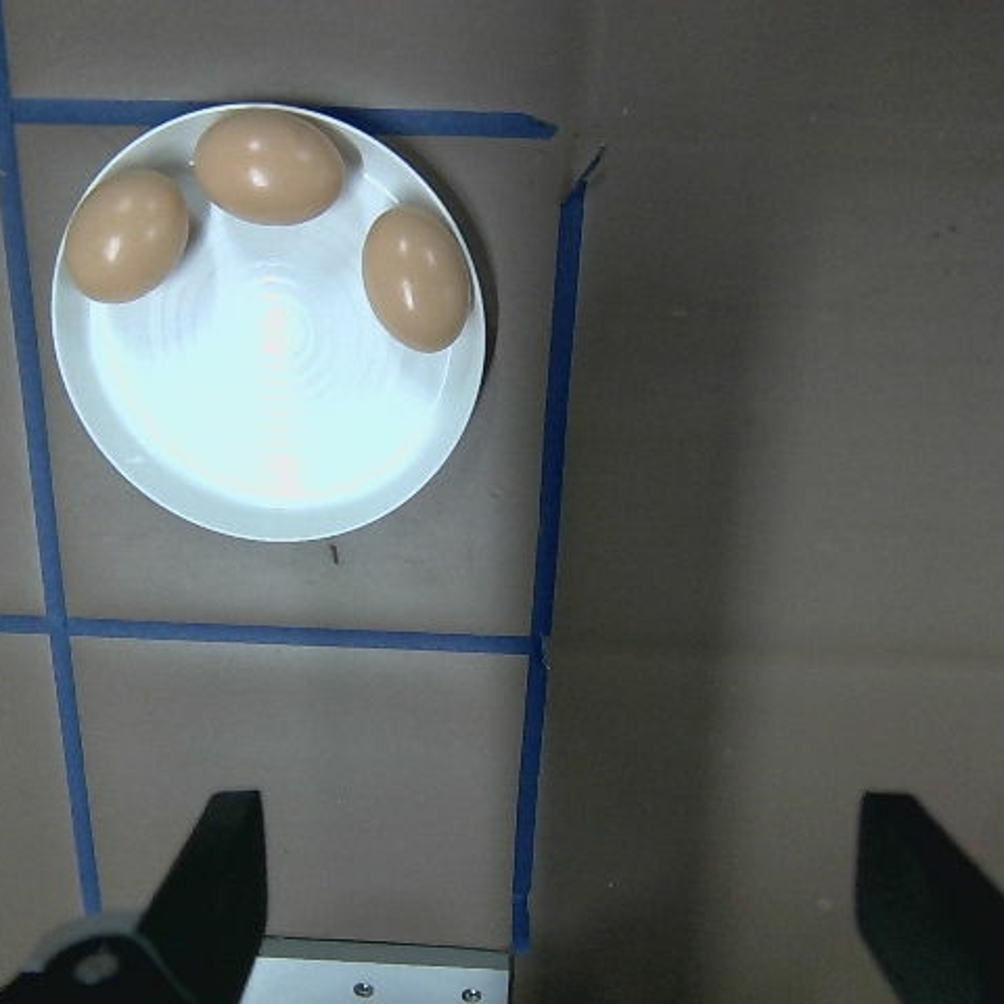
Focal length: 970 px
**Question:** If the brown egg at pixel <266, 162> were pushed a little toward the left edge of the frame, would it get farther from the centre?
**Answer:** Yes.

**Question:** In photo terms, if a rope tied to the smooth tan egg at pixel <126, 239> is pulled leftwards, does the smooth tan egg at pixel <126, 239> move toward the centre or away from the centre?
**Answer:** Away from the centre.

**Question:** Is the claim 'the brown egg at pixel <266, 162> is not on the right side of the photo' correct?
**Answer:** Yes.

